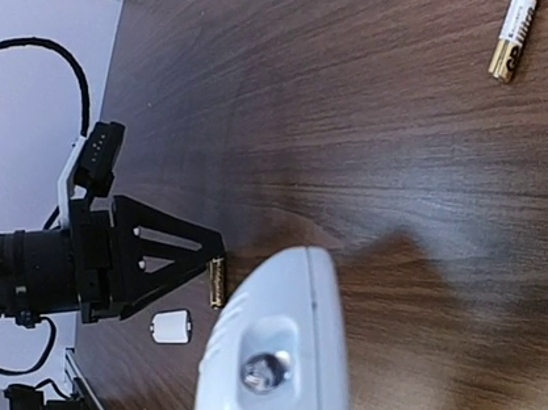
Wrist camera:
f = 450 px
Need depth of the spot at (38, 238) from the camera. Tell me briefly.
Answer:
Roughly 25.2 centimetres from the viewpoint.
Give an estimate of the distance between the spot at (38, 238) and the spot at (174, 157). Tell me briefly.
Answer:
~19.6 centimetres
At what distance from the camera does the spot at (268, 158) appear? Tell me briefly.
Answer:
Somewhere near 29.6 centimetres.
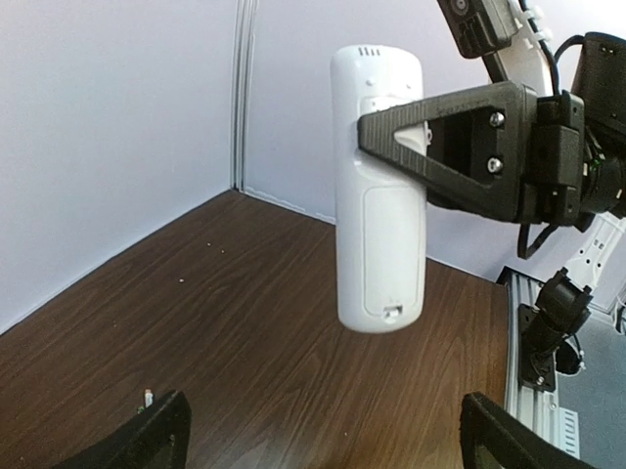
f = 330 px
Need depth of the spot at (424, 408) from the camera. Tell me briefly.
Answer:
Roughly 37.4 centimetres from the viewpoint.
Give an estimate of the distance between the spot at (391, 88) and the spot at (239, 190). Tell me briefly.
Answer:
~77.6 centimetres
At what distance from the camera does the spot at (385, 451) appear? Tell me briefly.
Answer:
Somewhere near 32.3 centimetres.
